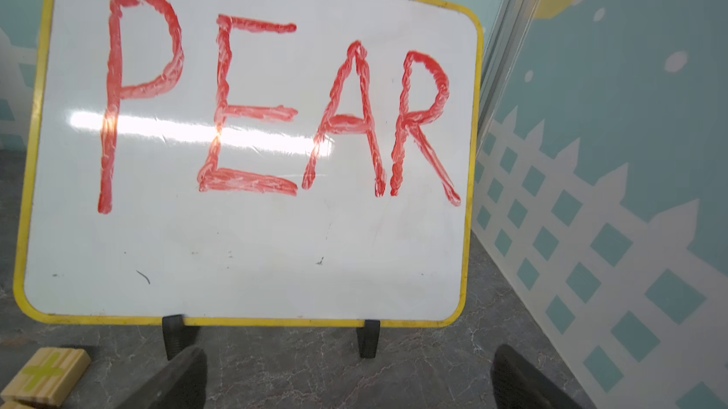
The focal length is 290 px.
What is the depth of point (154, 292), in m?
0.224
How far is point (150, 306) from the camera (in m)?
0.223
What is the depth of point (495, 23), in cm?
44.9
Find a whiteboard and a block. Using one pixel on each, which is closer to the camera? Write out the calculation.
Whiteboard: pixel (328, 253), depth ≈ 25.1 cm
Block: pixel (41, 386), depth ≈ 18.8 cm
Comparison: 18.8 < 25.1
Answer: block
